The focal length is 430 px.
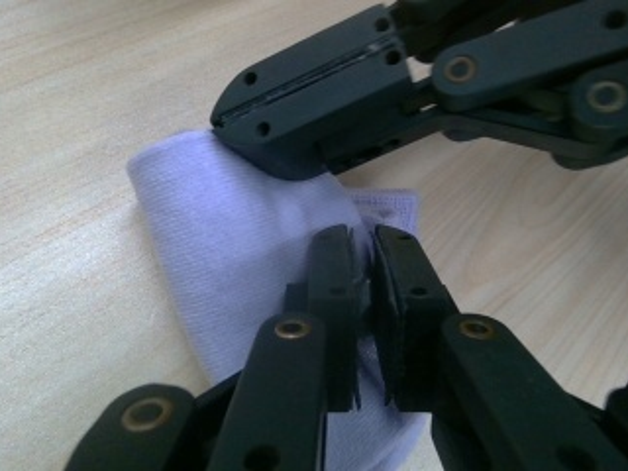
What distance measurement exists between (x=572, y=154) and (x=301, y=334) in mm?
57

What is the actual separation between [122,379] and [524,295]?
13.3 centimetres

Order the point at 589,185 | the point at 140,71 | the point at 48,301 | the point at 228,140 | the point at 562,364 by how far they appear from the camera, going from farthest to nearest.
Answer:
the point at 589,185 > the point at 562,364 > the point at 140,71 > the point at 48,301 > the point at 228,140

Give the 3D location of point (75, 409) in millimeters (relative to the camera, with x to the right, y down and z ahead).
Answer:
(-54, 39, 97)

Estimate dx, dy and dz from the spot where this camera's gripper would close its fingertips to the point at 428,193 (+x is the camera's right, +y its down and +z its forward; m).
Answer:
(0.029, -0.022, 0.035)

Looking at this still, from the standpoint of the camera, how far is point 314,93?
0.256ft

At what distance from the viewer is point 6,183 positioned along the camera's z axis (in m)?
0.103

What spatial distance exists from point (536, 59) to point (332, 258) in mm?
48

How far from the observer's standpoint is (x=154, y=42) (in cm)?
12.5

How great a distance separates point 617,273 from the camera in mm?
174

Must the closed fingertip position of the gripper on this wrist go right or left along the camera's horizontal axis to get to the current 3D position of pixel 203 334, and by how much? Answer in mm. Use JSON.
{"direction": "left", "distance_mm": 33}

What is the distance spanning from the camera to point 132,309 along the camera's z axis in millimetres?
106

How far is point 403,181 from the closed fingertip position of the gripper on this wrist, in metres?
0.046

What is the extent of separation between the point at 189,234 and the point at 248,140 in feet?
0.069

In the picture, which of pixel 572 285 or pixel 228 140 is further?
pixel 572 285

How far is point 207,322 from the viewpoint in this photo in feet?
0.271

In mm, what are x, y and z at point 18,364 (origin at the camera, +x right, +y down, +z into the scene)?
(-66, 29, 95)

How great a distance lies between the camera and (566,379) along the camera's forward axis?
15.0cm

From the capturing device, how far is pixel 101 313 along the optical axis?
10.4 centimetres

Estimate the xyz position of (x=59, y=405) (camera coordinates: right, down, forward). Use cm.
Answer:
(-5.7, 3.8, 9.6)

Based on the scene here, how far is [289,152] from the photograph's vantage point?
0.278ft

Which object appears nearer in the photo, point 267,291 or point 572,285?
point 267,291

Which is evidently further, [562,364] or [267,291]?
[562,364]

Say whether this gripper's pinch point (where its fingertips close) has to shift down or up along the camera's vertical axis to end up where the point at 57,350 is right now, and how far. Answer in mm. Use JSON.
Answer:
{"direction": "down", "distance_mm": 19}

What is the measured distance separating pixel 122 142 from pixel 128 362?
0.057 metres

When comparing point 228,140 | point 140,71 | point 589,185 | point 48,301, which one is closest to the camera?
point 228,140
